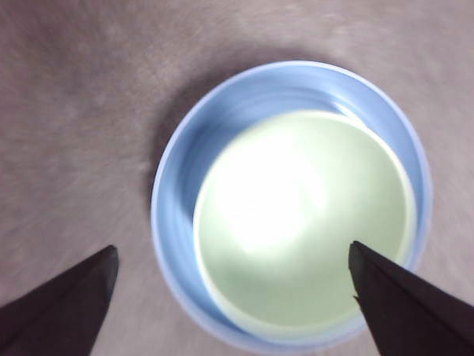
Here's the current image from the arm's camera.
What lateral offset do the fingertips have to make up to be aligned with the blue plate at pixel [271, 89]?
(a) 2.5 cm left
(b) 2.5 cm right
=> b
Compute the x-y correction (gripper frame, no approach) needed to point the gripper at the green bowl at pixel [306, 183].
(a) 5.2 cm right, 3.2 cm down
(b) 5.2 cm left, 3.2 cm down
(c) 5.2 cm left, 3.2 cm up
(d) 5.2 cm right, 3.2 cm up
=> a
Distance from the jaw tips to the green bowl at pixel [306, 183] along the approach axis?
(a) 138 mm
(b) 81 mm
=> a
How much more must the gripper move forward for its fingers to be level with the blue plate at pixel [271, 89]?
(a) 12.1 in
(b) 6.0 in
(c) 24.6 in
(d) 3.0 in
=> b
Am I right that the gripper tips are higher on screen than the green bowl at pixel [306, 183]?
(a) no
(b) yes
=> a
